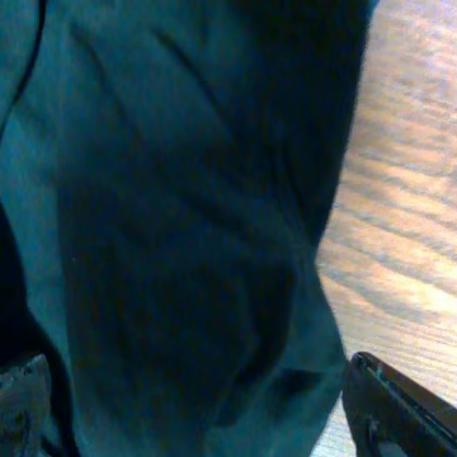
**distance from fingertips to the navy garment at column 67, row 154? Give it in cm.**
9.6 cm

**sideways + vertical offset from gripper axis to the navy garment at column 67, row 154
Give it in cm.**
left: 4.8 cm, then up: 3.0 cm

